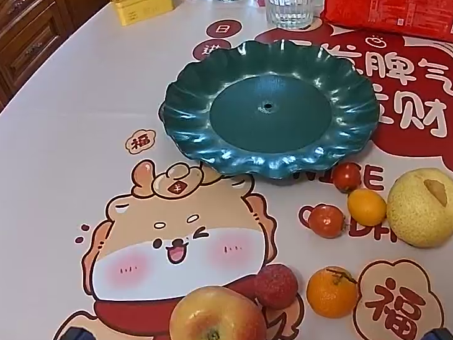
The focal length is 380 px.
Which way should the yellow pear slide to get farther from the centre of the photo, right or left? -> Right.
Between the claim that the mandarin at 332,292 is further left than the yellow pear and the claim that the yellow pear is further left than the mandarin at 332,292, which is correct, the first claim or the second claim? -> The first claim.
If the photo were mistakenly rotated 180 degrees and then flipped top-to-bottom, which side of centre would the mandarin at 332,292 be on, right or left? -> Left.
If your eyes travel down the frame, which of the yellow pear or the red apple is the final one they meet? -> The red apple.
